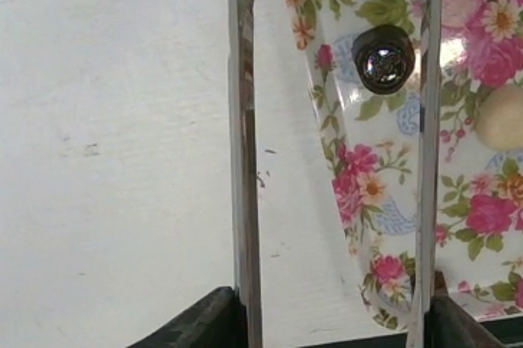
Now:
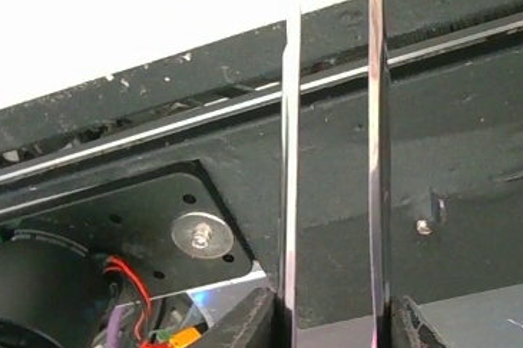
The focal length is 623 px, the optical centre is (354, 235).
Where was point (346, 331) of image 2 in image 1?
out of view
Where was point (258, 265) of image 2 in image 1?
out of view
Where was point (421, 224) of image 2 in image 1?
out of view
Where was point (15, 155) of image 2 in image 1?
out of view
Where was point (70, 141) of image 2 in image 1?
out of view
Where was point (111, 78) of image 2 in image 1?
out of view
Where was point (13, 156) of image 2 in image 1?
out of view
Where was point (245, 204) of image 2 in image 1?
out of view
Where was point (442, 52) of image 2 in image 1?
out of view
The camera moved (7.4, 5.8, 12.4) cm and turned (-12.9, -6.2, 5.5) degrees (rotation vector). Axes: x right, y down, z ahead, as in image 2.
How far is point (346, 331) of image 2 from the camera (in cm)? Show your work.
In image 1: out of view, so can't triangulate
Depth by eye ≈ 35.7 cm
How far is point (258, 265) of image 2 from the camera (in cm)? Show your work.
In image 1: out of view, so can't triangulate
Depth by eye ≈ 32.3 cm
